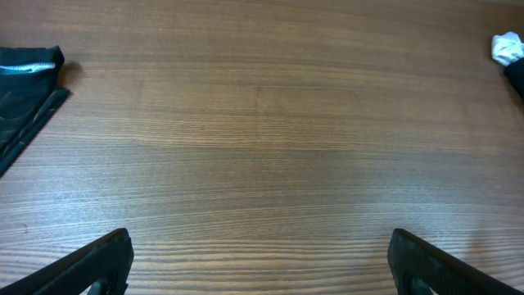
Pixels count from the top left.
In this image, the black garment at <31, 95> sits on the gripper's left.
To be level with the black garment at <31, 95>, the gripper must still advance 9.5 inches.
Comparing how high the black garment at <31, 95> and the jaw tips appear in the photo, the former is higher.
